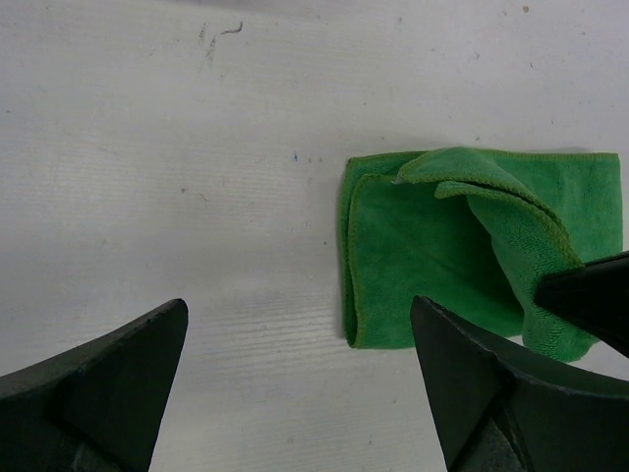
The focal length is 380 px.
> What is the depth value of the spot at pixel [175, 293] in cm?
about 24.2 centimeters
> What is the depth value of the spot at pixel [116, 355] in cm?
about 9.4 centimeters
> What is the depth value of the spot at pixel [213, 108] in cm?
about 24.4 centimeters
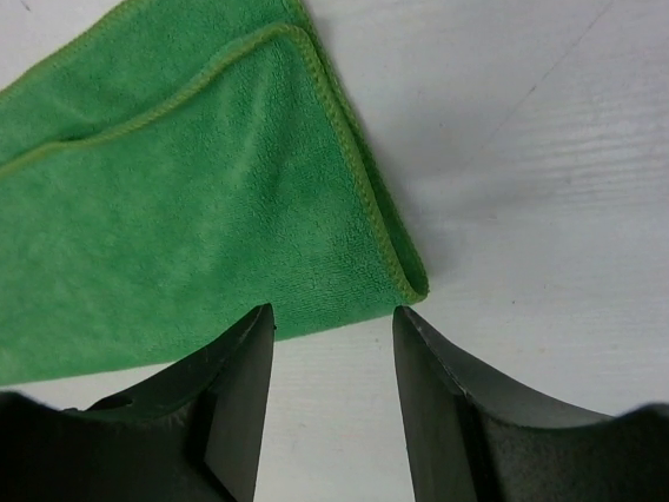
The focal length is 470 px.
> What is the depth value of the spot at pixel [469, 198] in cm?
about 18.0 centimeters
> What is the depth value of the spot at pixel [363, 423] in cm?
about 25.8 centimeters
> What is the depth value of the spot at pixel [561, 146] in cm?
about 16.1 centimeters
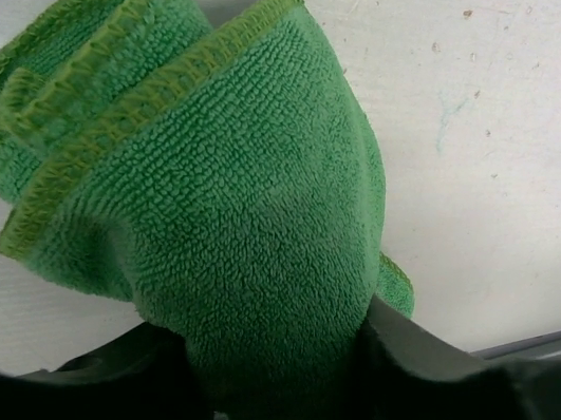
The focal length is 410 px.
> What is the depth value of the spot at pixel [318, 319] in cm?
about 9.1 centimeters
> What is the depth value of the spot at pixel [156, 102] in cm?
about 8.0 centimeters
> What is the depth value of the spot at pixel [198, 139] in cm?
about 8.2 centimeters
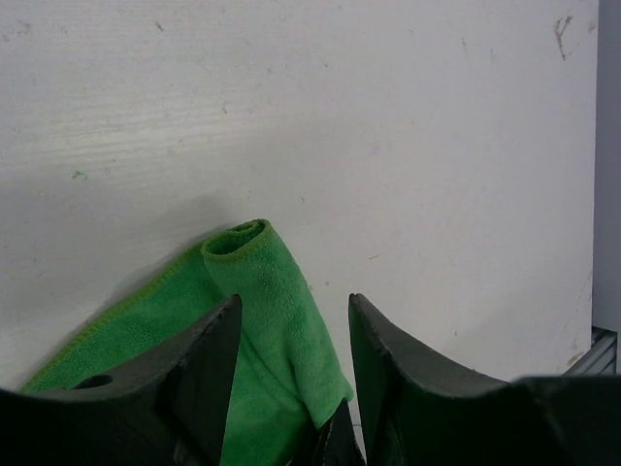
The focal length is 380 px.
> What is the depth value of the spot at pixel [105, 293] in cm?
about 20.2 centimeters
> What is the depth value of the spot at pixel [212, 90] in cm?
about 21.9 centimeters
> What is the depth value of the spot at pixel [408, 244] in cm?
about 32.4 centimeters
